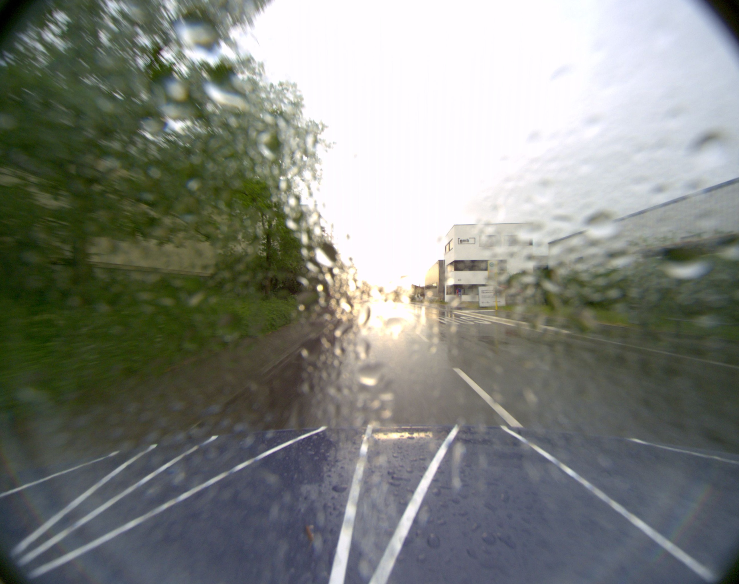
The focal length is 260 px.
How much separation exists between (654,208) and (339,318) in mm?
19108

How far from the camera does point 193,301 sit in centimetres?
820

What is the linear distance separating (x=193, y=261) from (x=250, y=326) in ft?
23.5

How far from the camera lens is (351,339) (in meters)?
9.59

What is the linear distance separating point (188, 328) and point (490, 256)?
40588mm

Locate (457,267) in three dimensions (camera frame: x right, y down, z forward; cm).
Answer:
(1332, -424, 3998)

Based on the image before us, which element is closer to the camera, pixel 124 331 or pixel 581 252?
pixel 124 331

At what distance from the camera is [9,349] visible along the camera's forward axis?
3431 millimetres

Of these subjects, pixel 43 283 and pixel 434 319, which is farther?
pixel 434 319

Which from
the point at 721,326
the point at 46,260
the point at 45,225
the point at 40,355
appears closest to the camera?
the point at 40,355

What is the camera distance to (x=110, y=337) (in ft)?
14.0

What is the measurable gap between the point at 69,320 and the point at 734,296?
662 inches

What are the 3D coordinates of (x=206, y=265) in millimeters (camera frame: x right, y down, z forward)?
(-8864, -1578, 13977)

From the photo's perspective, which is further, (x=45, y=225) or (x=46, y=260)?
(x=46, y=260)

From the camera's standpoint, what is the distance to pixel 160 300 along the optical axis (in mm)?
7811

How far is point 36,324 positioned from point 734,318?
55.6ft

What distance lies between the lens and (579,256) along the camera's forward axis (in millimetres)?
20519

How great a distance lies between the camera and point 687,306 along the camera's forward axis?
9690 mm

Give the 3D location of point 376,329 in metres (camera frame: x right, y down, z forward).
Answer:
(0.26, 1.64, 12.39)

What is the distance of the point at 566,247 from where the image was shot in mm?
22126

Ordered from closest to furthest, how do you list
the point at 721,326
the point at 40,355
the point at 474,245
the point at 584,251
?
the point at 40,355 < the point at 721,326 < the point at 584,251 < the point at 474,245

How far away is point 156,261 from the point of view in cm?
1104

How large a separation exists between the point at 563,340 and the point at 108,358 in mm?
11457
